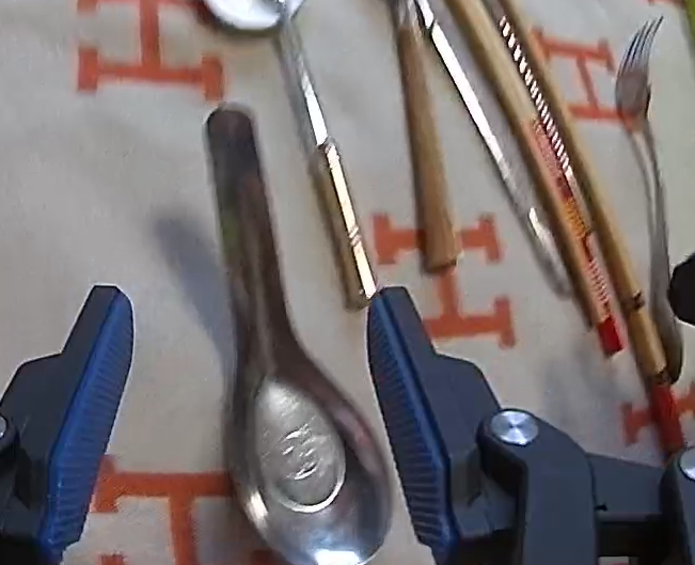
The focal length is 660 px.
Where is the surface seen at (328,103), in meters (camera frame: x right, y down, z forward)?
(-0.006, -0.058, 0.206)

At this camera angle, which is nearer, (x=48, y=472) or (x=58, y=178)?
(x=48, y=472)

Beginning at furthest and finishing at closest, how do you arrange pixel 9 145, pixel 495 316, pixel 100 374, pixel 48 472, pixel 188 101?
1. pixel 495 316
2. pixel 188 101
3. pixel 9 145
4. pixel 100 374
5. pixel 48 472

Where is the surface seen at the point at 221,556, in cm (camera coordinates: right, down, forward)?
(-3.1, 7.7, 16.7)

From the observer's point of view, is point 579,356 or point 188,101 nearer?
point 188,101

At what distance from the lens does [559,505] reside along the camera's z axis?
0.075 m

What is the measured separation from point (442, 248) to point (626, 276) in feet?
0.256

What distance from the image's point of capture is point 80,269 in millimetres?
169

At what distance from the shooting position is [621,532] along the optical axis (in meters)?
0.079

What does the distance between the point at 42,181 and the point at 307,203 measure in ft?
0.258

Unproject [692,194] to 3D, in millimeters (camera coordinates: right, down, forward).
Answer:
(153, -30, 261)

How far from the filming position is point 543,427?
0.291 feet

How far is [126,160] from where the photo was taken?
179 millimetres

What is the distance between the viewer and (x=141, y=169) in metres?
0.180

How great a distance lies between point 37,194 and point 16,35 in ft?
0.175

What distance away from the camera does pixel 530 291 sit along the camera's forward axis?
21.8 cm

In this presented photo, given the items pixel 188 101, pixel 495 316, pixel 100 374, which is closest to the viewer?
pixel 100 374

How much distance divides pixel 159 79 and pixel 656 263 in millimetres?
198

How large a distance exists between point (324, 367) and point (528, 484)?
114 millimetres

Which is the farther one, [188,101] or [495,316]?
[495,316]

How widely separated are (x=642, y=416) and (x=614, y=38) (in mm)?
162

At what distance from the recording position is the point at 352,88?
211 millimetres

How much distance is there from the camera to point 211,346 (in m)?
0.178
